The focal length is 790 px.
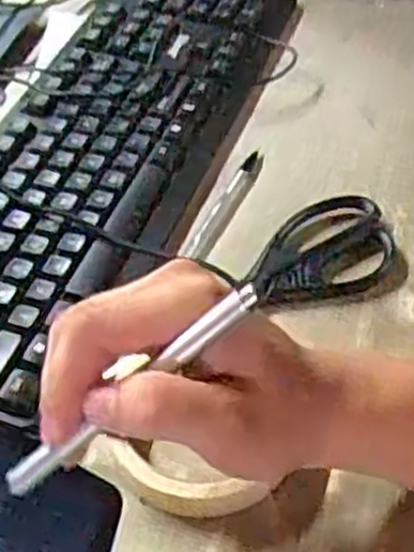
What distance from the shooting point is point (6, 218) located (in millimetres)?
460

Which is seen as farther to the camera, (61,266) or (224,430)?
(61,266)

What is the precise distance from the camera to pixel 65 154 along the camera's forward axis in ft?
1.623

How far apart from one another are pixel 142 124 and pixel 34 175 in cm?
8.2

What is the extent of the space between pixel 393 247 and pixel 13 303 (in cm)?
22.0

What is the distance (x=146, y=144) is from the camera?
508mm

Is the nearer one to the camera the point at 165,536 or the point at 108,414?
the point at 108,414

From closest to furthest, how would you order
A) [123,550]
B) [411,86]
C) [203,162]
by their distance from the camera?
[123,550], [203,162], [411,86]

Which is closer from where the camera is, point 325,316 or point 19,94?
point 325,316

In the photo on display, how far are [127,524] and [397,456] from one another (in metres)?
0.125

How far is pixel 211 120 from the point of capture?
1.778 feet

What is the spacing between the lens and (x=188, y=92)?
54.6 cm

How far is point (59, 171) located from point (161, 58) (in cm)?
14.6

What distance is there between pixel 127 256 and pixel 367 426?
0.184 m

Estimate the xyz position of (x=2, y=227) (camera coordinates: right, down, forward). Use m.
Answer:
(-0.119, -0.028, 0.456)

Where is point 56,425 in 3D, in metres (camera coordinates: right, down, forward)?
(-0.051, 0.050, 0.264)

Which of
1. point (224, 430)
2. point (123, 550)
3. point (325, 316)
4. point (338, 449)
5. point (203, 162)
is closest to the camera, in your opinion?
point (224, 430)

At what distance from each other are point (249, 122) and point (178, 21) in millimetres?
116

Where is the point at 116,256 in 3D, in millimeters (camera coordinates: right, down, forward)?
(-51, -11, 437)

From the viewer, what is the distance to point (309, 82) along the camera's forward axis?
0.589 m

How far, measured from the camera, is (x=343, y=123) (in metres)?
0.567

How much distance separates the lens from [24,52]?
2.081 ft

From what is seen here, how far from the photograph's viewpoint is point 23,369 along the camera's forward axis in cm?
38.9
